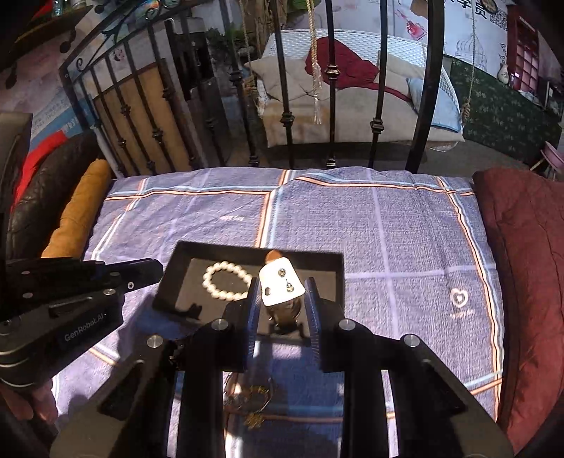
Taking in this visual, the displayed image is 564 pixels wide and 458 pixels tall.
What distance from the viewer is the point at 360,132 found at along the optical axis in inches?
35.13

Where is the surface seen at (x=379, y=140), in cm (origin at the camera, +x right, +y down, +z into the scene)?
(47.3, -42.3, 90.6)

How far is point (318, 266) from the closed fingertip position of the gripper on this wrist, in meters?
0.124

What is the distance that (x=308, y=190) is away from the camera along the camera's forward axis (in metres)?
0.332

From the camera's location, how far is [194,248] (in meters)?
0.259

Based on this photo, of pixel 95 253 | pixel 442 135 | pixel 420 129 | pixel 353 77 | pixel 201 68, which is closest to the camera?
pixel 95 253

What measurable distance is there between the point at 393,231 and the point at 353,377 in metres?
0.259

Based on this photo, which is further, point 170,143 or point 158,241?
point 170,143

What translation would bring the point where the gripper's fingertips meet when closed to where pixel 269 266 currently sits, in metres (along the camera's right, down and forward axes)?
(-0.009, -0.011, 0.009)

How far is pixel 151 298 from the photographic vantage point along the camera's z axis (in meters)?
0.240

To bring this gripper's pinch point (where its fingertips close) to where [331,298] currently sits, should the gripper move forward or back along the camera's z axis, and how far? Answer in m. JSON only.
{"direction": "forward", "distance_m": 0.102}

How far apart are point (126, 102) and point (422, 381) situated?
88.9 cm

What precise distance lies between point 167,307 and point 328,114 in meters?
0.968

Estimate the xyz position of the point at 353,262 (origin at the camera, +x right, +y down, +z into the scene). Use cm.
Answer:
(8.9, 4.2, 25.4)

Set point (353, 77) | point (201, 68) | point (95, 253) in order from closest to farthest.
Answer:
point (95, 253) < point (201, 68) < point (353, 77)

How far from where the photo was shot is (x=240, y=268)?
26.3 cm

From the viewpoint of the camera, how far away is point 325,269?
24.9 cm

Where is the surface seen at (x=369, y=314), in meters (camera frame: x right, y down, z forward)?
(0.097, 0.094, 0.209)

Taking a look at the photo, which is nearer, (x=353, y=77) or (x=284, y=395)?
(x=284, y=395)

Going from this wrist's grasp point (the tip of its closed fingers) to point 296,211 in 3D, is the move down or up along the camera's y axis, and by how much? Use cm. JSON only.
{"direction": "up", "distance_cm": 6.0}

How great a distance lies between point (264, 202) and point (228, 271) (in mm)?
114

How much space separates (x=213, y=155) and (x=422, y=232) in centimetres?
106.7

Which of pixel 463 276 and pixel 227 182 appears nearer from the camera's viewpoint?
pixel 463 276

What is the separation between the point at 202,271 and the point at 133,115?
67.6 cm

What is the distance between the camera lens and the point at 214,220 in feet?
1.027

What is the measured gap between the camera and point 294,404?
15.9cm

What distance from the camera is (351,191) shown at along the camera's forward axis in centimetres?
32.4
